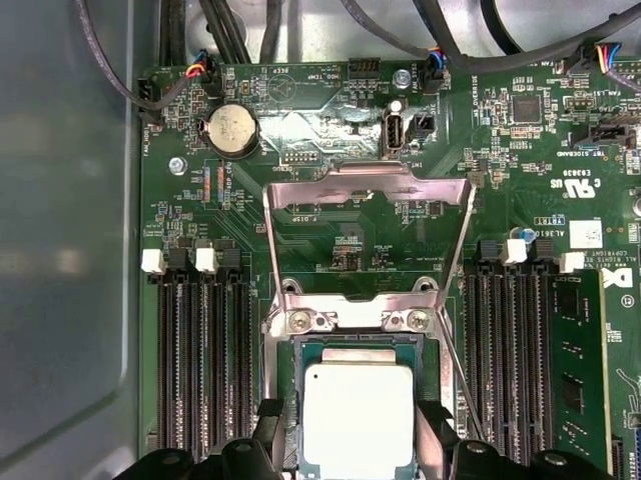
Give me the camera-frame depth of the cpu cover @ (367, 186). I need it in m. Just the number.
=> 0.112
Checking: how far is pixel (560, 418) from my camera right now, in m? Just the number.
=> 0.149
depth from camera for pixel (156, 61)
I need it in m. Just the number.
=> 0.181
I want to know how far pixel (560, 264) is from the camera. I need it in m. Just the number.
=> 0.146
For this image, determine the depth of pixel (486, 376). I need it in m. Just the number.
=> 0.157
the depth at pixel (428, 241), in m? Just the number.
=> 0.163
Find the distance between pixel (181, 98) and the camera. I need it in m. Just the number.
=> 0.168
